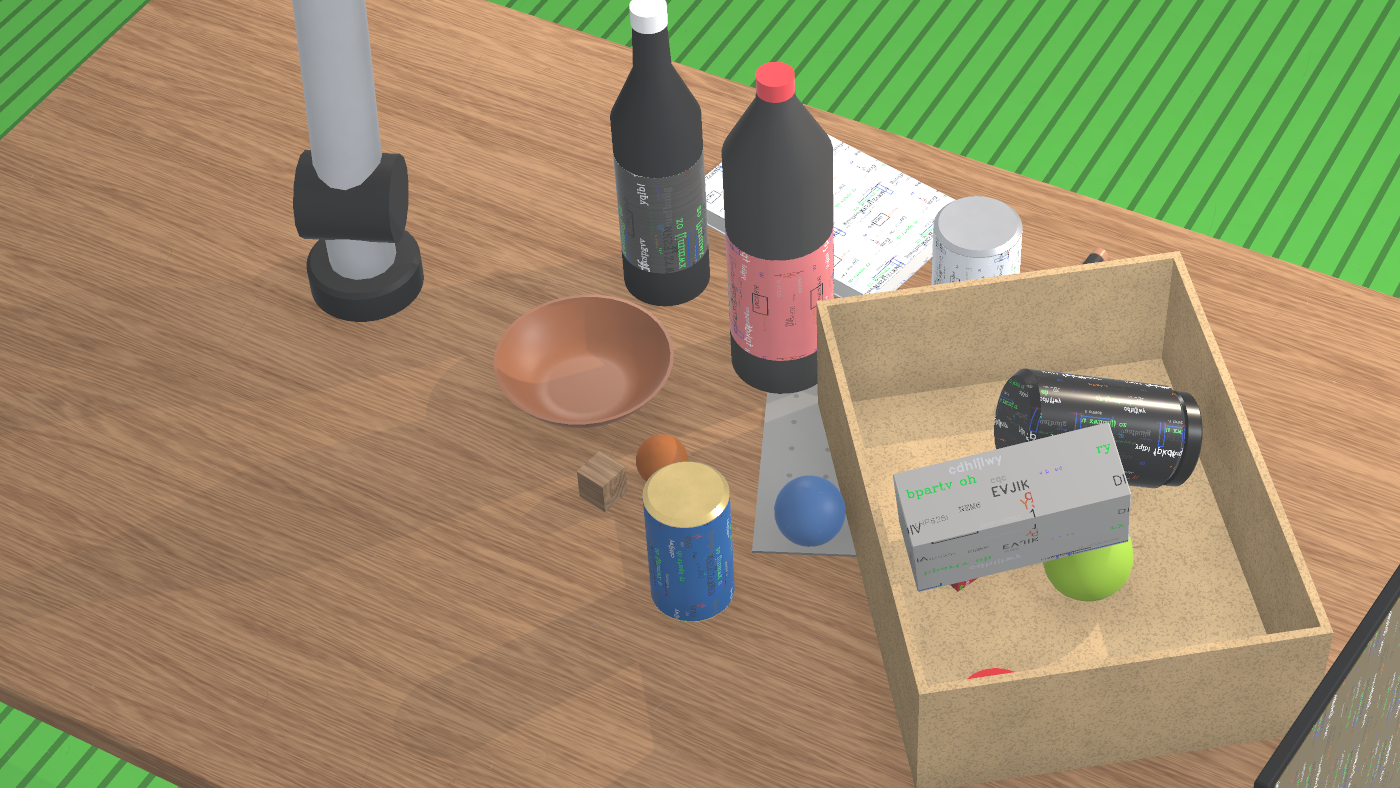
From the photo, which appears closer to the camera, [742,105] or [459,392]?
[459,392]

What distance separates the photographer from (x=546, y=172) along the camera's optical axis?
8.050 ft

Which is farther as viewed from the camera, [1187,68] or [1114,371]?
[1187,68]

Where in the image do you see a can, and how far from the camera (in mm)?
(689,541), 2010 mm

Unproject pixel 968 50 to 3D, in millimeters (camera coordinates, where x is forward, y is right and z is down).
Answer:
(3943, 396, -507)

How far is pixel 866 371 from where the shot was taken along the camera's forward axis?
2208 mm

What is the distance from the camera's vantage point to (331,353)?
7.562 ft

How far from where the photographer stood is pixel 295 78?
2561 millimetres

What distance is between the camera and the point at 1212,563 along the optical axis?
2.097 meters

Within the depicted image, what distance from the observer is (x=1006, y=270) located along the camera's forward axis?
2222mm

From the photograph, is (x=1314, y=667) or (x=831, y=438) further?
(x=831, y=438)

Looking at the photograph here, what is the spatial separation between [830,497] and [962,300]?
203mm

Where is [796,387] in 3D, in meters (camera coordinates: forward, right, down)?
(2.242, 0.081, -0.005)

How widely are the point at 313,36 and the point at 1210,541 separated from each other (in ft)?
2.707

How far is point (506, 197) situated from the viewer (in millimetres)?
2432

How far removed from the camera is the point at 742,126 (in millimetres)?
2081

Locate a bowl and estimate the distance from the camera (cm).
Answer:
(583, 360), 228.1 cm

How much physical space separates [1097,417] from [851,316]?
0.757 feet

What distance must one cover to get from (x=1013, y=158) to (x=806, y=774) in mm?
1931
